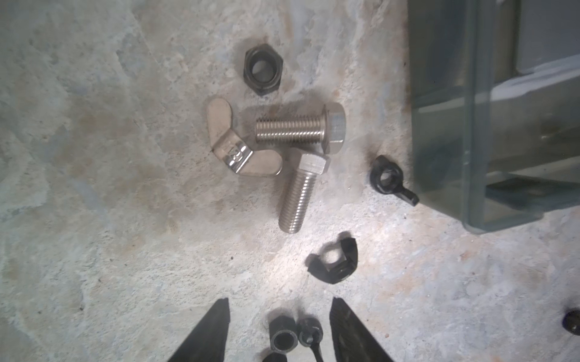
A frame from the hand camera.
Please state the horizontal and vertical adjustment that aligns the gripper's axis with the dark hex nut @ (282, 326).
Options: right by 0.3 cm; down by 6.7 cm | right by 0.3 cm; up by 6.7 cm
right by 0.3 cm; down by 6.7 cm
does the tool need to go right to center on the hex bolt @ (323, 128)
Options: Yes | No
Yes
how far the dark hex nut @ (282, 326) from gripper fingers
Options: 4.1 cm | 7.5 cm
7.5 cm
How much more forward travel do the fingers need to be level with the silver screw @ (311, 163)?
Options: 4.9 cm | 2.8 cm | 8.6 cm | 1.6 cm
4.9 cm
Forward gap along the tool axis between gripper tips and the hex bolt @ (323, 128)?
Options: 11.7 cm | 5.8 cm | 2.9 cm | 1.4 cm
5.8 cm
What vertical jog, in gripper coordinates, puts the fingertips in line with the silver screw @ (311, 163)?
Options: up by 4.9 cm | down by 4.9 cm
up by 4.9 cm
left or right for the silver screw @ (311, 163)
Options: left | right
right
